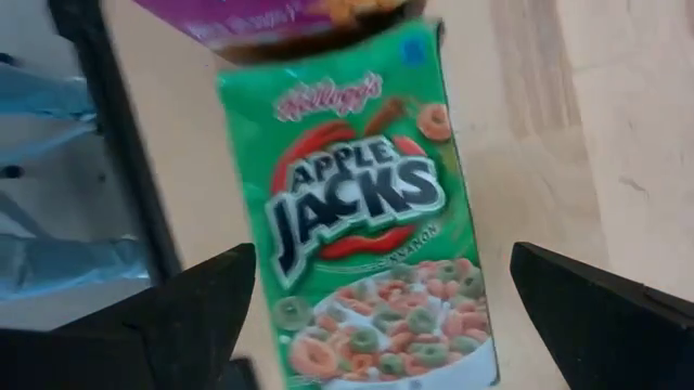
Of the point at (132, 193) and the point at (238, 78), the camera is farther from the point at (132, 193).
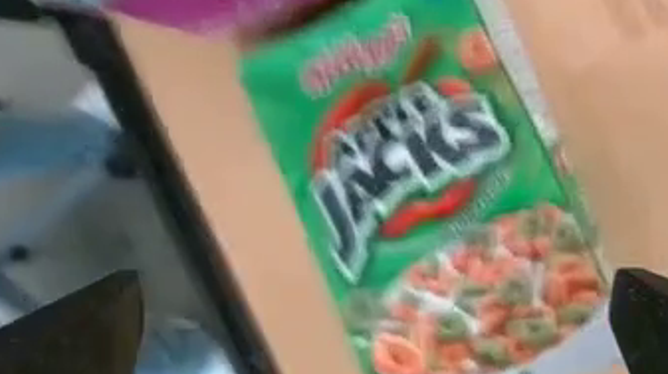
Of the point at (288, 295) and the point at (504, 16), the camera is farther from the point at (288, 295).
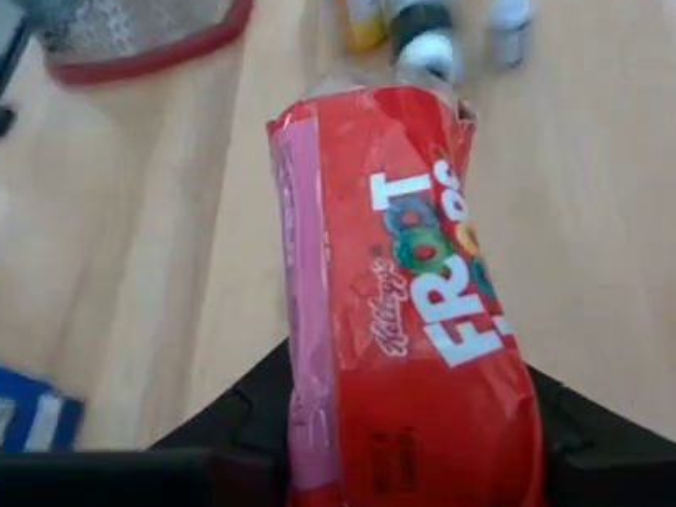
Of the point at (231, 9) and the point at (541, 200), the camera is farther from the point at (231, 9).
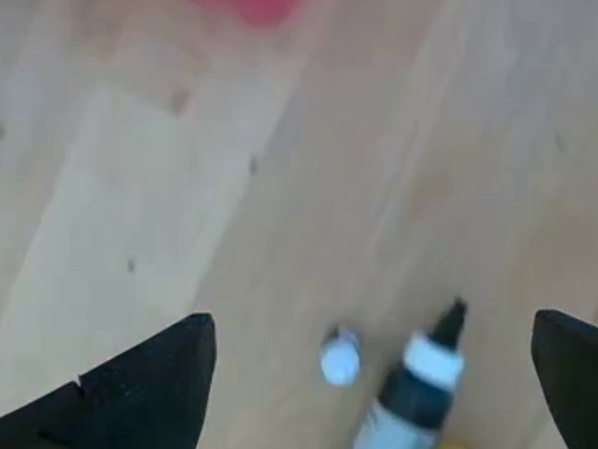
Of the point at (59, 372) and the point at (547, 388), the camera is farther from the point at (59, 372).
